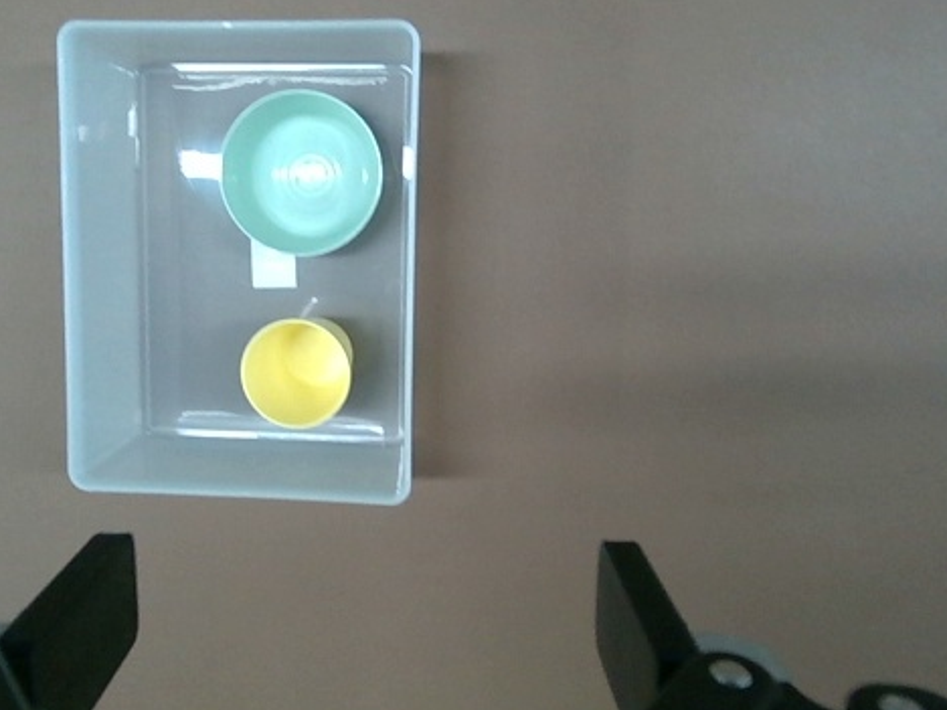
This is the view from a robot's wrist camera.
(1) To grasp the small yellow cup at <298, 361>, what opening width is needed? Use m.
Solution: 0.080 metres
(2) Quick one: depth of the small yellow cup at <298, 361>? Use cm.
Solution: 58.7 centimetres
